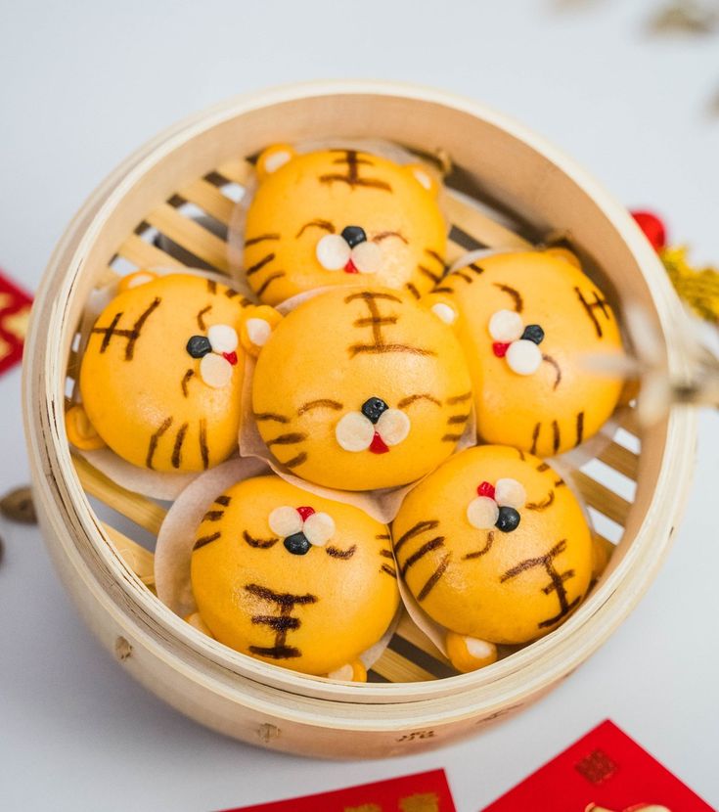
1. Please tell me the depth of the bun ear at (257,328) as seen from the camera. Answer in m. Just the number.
0.445
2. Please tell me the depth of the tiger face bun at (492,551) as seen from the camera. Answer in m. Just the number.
0.424
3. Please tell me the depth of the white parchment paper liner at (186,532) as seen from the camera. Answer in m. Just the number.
0.453
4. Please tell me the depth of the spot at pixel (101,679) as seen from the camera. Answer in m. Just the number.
0.503
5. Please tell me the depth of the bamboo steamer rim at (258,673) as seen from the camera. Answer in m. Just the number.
0.412
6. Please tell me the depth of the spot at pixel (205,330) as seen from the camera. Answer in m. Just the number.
0.443
